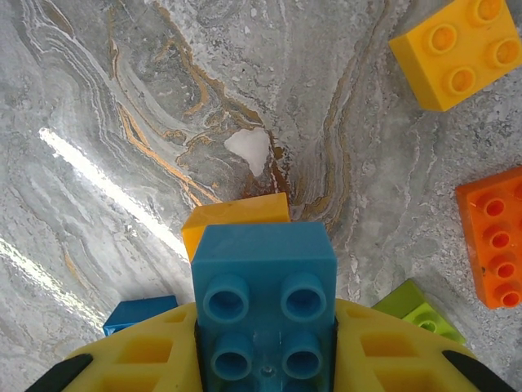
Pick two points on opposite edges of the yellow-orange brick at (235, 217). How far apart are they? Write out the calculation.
Physical span ≈ 3.7 cm
Endpoints: (183, 239), (286, 196)
Apparent span = √((286 − 183)² + (239 − 196)²) = 112 px
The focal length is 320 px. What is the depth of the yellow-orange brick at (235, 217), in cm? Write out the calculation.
Distance = focal length × physical span ÷ apparent span = 320 × 3.7 ÷ 112 = 10.6 cm
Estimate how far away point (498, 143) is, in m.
0.138
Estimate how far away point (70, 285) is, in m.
0.168
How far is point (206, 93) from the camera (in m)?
0.135
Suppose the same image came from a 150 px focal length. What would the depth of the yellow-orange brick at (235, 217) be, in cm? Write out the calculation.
Distance = focal length × physical span ÷ apparent span = 150 × 3.7 ÷ 112 = 5.0 cm
